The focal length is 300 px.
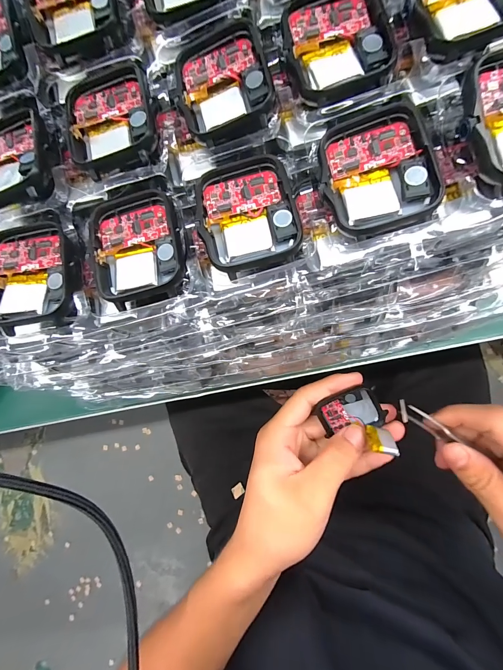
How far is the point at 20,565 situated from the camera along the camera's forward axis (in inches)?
35.57

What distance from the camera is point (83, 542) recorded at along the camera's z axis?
3.007 ft

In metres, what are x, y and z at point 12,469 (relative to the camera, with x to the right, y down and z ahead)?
(-0.762, 0.428, 0.949)

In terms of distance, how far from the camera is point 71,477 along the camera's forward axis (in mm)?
927

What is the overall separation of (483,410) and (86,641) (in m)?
1.280

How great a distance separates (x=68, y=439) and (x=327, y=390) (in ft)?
3.354

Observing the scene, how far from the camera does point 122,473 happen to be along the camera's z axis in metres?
0.943

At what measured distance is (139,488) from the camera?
0.957 metres

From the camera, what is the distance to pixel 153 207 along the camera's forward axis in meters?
0.126

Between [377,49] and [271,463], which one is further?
[271,463]

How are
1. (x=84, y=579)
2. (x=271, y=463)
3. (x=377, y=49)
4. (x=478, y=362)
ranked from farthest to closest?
(x=84, y=579)
(x=478, y=362)
(x=271, y=463)
(x=377, y=49)

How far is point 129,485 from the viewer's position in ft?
3.119

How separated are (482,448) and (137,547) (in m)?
1.054

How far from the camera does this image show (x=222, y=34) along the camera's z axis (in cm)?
12.4

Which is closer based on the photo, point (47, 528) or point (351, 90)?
point (351, 90)

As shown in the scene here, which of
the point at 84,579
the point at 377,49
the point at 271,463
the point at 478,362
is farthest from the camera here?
the point at 84,579

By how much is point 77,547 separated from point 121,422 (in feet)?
1.296

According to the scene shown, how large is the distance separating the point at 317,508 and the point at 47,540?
3.687 ft

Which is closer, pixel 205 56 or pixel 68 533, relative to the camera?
pixel 205 56

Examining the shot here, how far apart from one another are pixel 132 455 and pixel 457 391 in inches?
35.37

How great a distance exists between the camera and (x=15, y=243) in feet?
0.432

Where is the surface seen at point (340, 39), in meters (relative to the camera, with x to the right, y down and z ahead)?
(0.035, -0.116, 0.116)

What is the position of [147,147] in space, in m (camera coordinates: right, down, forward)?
(-0.043, -0.078, 0.123)
